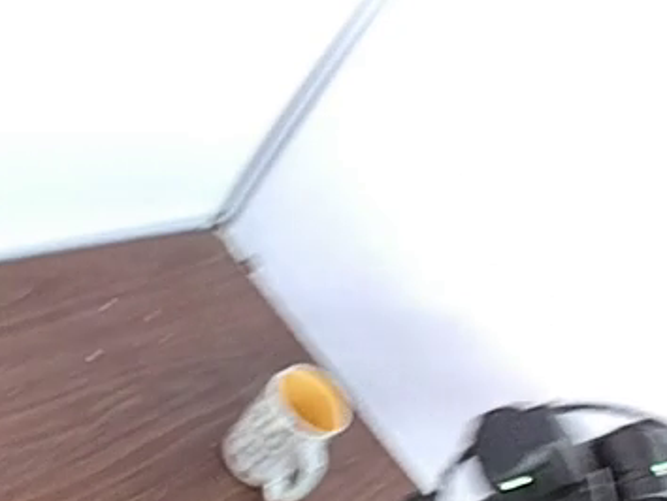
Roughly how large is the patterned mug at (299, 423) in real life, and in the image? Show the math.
Physical span ≈ 14.9 cm
Endpoints: (251, 485), (333, 382)
Span in the image = √((333 − 251)² + (485 − 382)²) = 132 px
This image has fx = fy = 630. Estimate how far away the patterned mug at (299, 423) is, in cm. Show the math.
Distance = focal length × physical span / span in the image = 630 × 14.9 / 132 = 71.1 cm
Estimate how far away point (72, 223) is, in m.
0.78
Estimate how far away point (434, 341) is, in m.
0.88
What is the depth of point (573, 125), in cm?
70.3
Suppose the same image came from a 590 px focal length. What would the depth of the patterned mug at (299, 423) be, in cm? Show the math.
Distance = focal length × physical span / span in the image = 590 × 14.9 / 132 = 66.6 cm
